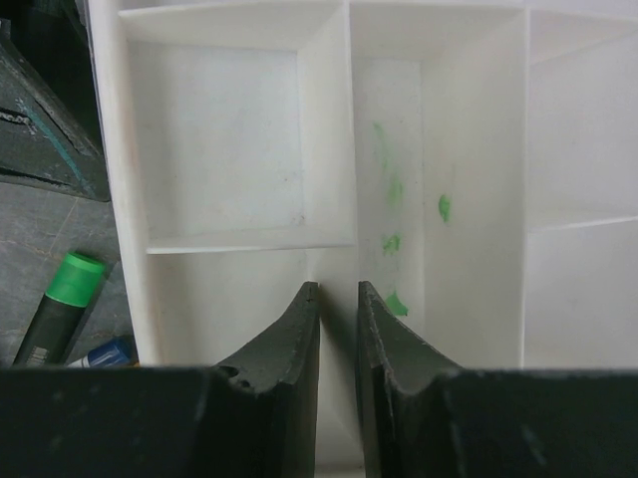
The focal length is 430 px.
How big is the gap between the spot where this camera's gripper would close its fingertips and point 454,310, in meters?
0.053

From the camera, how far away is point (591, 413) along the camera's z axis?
0.102 feet

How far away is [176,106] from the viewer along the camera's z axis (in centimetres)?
13.8

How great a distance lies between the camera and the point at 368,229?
6.70 inches

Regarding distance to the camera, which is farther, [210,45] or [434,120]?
[434,120]

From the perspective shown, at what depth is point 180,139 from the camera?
140 mm

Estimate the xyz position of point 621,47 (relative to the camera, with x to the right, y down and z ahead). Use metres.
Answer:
(0.106, -0.068, 0.144)

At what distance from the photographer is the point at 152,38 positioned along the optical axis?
130mm

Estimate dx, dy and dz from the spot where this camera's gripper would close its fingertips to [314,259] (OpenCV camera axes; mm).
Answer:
(-9, -10, 6)

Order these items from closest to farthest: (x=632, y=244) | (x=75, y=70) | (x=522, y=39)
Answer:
(x=522, y=39), (x=632, y=244), (x=75, y=70)

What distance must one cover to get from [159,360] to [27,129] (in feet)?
0.327

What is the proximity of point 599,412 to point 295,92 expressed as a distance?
138mm

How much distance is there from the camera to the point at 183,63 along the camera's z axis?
0.449 feet

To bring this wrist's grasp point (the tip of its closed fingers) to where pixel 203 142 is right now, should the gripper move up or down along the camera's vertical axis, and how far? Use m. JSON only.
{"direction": "up", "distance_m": 0.048}

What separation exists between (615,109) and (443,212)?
2.81 inches

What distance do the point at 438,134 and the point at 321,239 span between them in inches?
2.76

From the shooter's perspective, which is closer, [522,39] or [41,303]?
[522,39]

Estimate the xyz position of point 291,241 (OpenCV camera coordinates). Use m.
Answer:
(-0.008, 0.001, 0.130)

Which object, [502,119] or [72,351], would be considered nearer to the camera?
[502,119]

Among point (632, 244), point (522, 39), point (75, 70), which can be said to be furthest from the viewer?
point (75, 70)

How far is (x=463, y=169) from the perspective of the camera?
0.514 ft

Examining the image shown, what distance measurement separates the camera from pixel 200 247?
122mm

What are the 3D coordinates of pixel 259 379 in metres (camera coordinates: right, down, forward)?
(-0.010, 0.023, 0.071)

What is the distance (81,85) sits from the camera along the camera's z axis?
226 mm

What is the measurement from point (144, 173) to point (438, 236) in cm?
11.1

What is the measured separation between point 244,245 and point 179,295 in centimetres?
3.7

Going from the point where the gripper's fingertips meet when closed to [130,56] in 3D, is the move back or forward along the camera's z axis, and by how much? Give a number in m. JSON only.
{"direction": "back", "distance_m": 0.019}
